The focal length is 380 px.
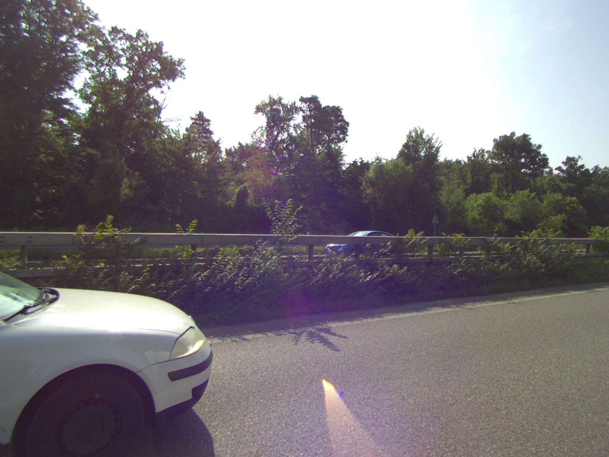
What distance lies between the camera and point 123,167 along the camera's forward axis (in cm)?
2940

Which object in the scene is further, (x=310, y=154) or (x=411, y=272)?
(x=310, y=154)

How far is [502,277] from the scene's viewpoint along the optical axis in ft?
35.1

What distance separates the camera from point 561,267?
40.9ft

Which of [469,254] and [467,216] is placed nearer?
[469,254]

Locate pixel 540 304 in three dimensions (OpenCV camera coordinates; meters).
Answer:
(4.96, 1.54, 8.16)

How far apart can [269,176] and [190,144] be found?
8.41 meters

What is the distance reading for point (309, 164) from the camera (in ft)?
153

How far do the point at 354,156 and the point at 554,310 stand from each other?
165 ft

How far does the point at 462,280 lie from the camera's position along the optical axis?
9.70 meters

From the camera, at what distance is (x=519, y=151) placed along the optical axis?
71.2 meters

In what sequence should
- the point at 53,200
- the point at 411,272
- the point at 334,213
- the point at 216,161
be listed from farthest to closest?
the point at 334,213 → the point at 216,161 → the point at 53,200 → the point at 411,272

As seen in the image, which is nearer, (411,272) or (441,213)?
(411,272)

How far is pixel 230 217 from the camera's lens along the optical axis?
34920mm

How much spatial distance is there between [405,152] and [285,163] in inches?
589

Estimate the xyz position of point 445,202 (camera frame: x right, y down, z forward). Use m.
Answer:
(20.50, -3.67, 55.92)

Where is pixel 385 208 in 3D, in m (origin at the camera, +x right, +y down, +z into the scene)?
(9.63, -2.29, 45.43)

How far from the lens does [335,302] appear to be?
7.34 meters

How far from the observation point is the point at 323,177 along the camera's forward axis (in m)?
51.8

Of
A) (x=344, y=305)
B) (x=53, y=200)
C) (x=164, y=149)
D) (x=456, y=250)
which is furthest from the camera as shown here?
(x=164, y=149)

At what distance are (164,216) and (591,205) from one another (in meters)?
85.7

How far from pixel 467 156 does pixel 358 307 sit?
75004 mm

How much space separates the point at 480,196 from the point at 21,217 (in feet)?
186
